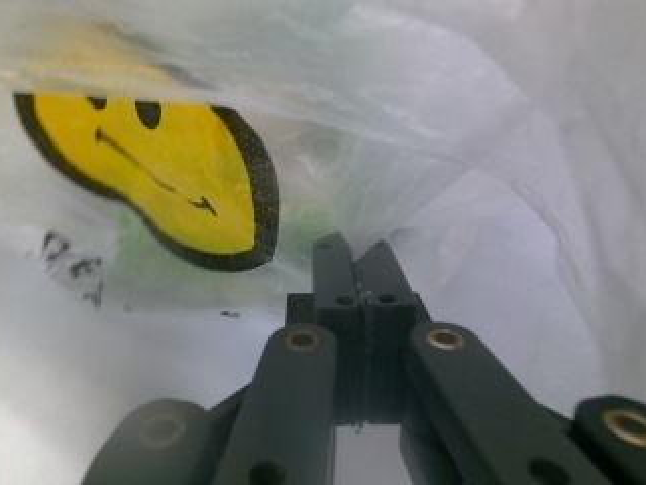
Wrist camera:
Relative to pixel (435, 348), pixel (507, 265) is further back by 4.8 in.
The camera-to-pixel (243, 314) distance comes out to 7.5 in.
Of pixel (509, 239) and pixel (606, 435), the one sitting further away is pixel (509, 239).
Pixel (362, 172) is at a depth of 6.4 in.
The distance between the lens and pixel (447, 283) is 7.5 in.
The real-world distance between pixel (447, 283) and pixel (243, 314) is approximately 3.5 in.
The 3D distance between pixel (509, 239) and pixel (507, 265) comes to 0.5 in.
